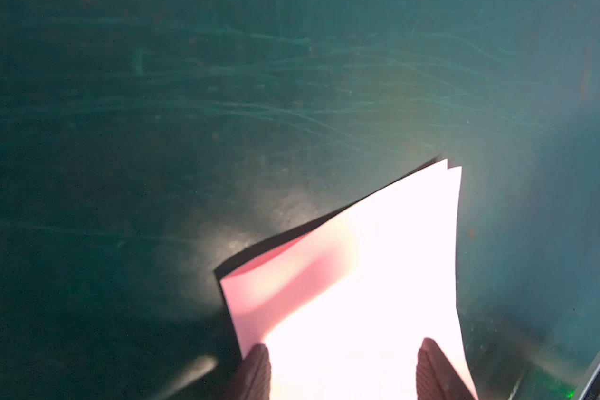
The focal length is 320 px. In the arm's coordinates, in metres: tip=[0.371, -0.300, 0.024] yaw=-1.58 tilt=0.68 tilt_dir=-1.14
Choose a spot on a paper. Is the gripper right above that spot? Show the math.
Paper: pixel (361, 276)
Going straight down, the gripper lands at: (313, 312)
Error right in the image: about 0.020 m
Error up in the image: about 0.006 m
Image right, in the arm's axes = (cos(yaw), sin(yaw)) = (cos(-1.58), sin(-1.58)) = (-0.009, -1.000)
Image up, in the arm's axes = (-sin(yaw), cos(yaw)) = (1.000, -0.009)
Move = error right * image right + error up * image up = 0.020 * (-0.009, -1.000) + 0.006 * (1.000, -0.009) = (0.006, -0.020) m
New position = tip + move = (0.371, -0.300) + (0.006, -0.020) = (0.377, -0.320) m
Distance to move = sqrt(0.006^2 + (-0.020)^2) = 0.021 m
Lined up (within 0.02 m)? 0.021 >= 0.02, so no
